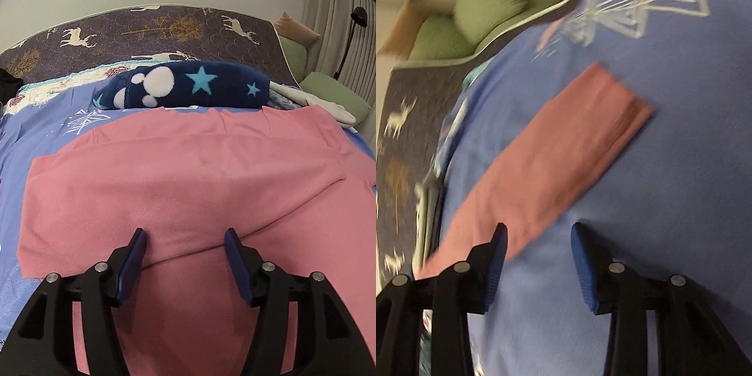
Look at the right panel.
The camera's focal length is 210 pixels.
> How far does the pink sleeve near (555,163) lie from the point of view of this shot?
~0.151 m
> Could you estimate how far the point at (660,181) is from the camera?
~0.097 m
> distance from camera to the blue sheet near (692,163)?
~0.086 m
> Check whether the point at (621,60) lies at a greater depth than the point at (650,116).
yes
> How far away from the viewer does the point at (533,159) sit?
~0.169 m
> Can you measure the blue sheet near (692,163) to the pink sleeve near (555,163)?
~0.094 m
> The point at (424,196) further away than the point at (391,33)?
no
